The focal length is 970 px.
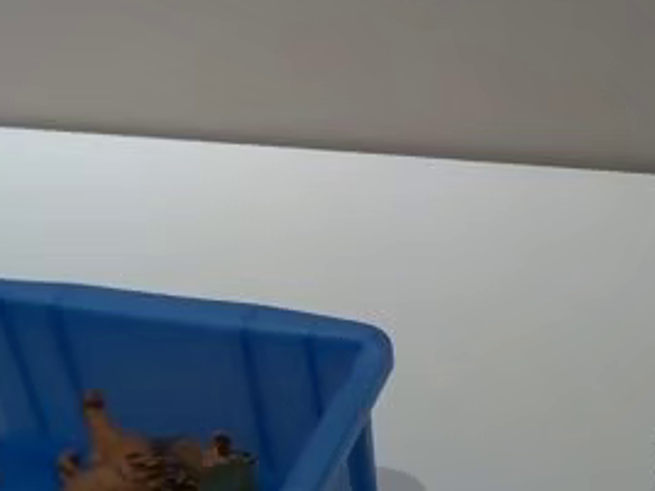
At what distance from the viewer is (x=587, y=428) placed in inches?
14.38

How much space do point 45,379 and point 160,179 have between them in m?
0.224

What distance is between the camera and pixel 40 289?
35.8 centimetres

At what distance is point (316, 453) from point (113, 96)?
41.4 cm

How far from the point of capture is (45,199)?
57.4 cm

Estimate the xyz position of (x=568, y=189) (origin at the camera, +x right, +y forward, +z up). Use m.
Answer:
(0.133, 0.519, 0.031)

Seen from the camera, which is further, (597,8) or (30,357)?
(597,8)

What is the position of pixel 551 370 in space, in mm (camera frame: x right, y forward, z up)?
(94, 397, -52)

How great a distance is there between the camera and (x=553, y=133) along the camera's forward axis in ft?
1.779

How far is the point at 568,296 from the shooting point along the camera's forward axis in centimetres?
43.8

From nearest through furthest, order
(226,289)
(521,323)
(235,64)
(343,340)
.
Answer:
(343,340) → (521,323) → (226,289) → (235,64)

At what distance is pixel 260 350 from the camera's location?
0.326 m

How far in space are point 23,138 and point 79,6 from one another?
9.8 cm

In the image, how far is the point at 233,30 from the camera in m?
0.579

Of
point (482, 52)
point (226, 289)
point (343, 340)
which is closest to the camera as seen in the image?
point (343, 340)

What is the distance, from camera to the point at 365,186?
1.791ft

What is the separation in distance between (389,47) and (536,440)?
0.269 metres

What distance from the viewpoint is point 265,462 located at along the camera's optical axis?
0.353m

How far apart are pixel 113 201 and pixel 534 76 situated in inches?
9.77

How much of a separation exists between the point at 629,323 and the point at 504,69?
181 mm

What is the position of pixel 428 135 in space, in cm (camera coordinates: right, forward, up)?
(6.1, 57.0, 6.6)

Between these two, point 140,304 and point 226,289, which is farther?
point 226,289

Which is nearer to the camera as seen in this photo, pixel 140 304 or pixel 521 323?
pixel 140 304
